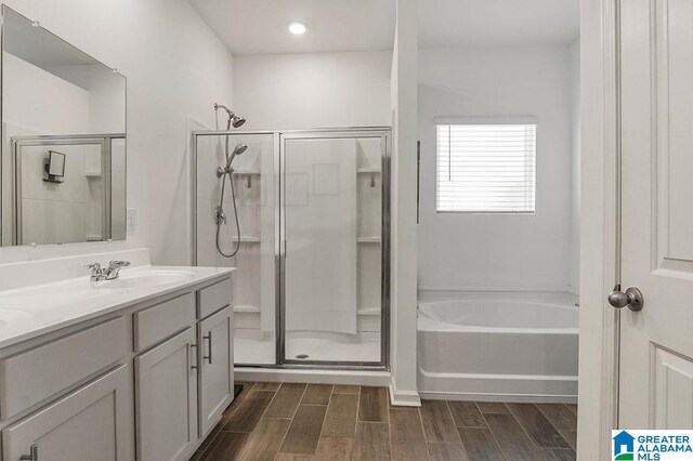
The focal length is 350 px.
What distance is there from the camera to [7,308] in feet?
3.59

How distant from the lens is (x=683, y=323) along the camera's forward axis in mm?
805

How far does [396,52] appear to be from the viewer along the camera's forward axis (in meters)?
2.34

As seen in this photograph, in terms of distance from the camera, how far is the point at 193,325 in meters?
1.64

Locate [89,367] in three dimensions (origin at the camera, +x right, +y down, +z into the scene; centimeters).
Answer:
(-76, 41, 105)

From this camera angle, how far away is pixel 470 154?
126 inches

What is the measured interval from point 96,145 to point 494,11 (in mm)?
2808

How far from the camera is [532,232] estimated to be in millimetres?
3150

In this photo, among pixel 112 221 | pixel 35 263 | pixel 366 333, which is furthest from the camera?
pixel 366 333

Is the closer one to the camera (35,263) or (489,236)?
(35,263)

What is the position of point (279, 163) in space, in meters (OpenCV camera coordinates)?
(-0.51, -0.51, 2.71)

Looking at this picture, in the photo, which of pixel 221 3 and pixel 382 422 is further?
pixel 221 3

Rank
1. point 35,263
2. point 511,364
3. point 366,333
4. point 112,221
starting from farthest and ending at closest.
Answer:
point 366,333 > point 511,364 > point 112,221 > point 35,263

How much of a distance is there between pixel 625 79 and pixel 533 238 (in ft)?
7.86

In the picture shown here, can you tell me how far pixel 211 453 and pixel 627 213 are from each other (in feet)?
6.50

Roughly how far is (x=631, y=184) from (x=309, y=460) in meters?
1.70

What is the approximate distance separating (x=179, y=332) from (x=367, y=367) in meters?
1.48

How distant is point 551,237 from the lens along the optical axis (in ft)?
10.3

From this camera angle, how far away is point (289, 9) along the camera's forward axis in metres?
2.68

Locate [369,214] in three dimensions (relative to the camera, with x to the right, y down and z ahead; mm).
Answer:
(178, -120, 2703)

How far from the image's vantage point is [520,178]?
318cm

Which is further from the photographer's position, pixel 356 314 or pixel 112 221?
pixel 356 314

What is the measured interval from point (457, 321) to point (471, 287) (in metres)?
0.36
